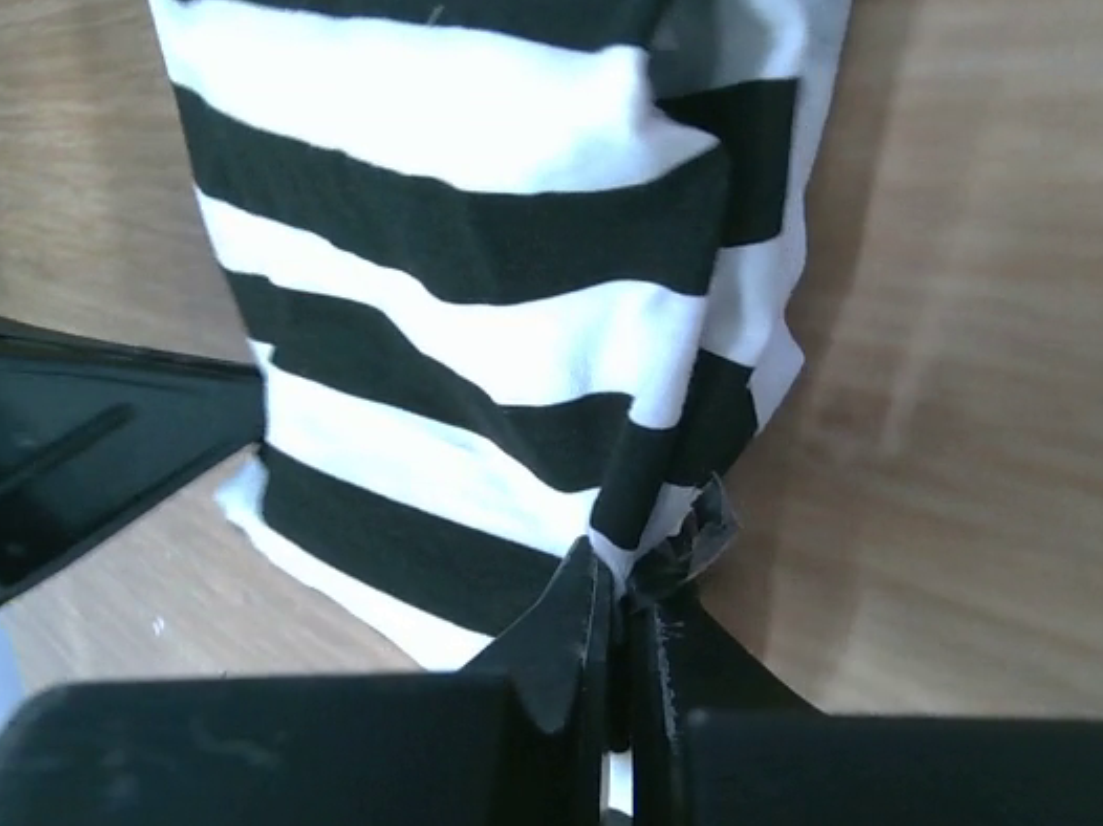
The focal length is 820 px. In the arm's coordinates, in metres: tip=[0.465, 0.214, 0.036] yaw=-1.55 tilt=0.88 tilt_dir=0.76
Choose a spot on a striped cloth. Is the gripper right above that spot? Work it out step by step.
Striped cloth: at (500, 187)
Where the gripper would land: (686, 531)
Offset right in the image ≈ -0.017 m
Offset up in the image ≈ 0.064 m
Image right, in the arm's axes = (cos(yaw), sin(yaw)) = (cos(-1.55), sin(-1.55)) = (0.021, -1.000)
Image up, in the arm's axes = (-sin(yaw), cos(yaw)) = (1.000, 0.021)
Move = offset right * image right + offset up * image up = -0.017 * (0.021, -1.000) + 0.064 * (1.000, 0.021) = (0.064, 0.018) m
Target = tip + move = (0.465, 0.214) + (0.064, 0.018) = (0.529, 0.232) m
Distance to move = sqrt(0.064^2 + 0.018^2) = 0.066 m
Lined up (within 0.02 m)? 0.066 >= 0.02, so no
